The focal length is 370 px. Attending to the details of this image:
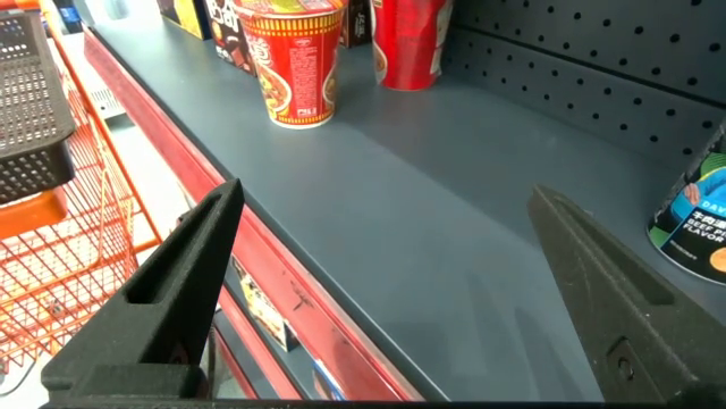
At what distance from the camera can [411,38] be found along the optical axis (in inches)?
16.39

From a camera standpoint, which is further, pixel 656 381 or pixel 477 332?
pixel 477 332

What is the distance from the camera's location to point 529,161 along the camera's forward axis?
1.155 feet

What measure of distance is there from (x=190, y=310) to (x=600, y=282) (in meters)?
0.10

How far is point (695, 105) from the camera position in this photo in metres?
0.29

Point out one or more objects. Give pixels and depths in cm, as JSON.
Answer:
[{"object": "shelf deck", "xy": [431, 216], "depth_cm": 29.8}, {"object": "blue can", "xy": [698, 216], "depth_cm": 22.9}]

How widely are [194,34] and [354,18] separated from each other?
0.856 ft

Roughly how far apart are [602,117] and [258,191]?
12.95 inches

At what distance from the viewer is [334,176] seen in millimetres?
335

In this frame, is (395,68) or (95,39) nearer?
(395,68)

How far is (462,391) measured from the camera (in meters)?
0.20

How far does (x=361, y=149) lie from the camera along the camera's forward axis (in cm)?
36.7

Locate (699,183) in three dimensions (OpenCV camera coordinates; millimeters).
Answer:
(205, -13, 223)

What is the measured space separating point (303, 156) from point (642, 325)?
1.028 feet

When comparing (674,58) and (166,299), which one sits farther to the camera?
(674,58)

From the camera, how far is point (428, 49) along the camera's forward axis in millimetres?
425

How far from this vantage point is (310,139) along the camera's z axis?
0.38 meters

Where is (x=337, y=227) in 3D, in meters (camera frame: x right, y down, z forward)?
(-0.019, 0.018, 0.290)
